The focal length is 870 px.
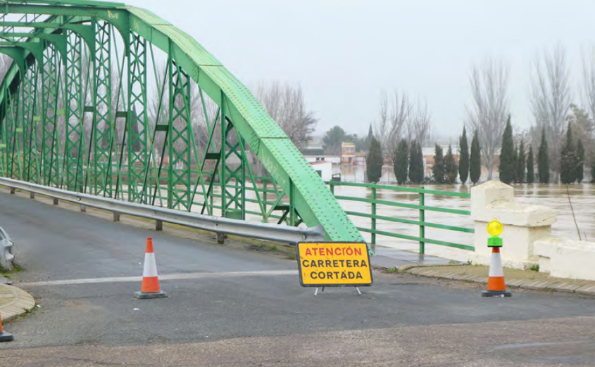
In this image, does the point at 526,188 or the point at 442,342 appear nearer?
the point at 442,342

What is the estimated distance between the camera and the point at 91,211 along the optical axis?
24625 mm

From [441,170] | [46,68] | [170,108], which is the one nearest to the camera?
[170,108]

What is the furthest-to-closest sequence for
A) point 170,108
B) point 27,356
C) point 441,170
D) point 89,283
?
point 441,170
point 170,108
point 89,283
point 27,356

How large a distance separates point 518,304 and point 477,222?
3.72 meters

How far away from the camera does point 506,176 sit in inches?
2620

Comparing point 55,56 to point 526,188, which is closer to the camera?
point 55,56

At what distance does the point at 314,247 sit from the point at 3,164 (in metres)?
28.8

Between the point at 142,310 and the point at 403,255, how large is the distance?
22.0 ft

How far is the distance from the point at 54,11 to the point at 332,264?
15.4 metres

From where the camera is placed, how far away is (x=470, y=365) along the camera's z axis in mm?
6819

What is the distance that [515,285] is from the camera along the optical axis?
11057 mm

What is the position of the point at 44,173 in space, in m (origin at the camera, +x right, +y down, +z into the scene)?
(-8.74, -0.35, 29.82)

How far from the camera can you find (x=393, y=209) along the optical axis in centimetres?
3939

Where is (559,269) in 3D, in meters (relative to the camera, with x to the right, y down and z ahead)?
(3.46, 1.14, 11.46)

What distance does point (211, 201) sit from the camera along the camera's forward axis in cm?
2037

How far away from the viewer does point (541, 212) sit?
12456 millimetres

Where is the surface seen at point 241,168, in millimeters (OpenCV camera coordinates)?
(-1150, -313, 17887)

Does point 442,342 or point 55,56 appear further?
point 55,56

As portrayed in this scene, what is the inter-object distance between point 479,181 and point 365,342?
69.2 metres

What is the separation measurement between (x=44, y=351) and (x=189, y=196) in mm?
11816

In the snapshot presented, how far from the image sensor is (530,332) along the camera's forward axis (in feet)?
26.6

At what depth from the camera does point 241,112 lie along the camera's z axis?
16.8m
